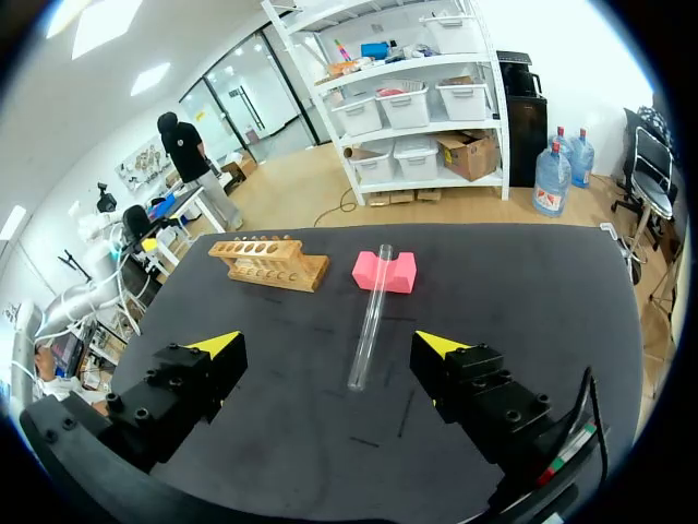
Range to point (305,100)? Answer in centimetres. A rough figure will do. Around 302 cm.
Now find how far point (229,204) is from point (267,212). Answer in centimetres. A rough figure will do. I get 45 cm.
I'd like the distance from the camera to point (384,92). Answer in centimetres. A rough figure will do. It's roughly 105 cm from the lens.
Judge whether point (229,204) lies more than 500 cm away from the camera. no
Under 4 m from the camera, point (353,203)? yes
